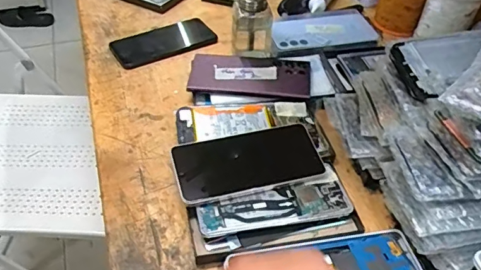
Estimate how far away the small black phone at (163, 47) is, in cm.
72.6
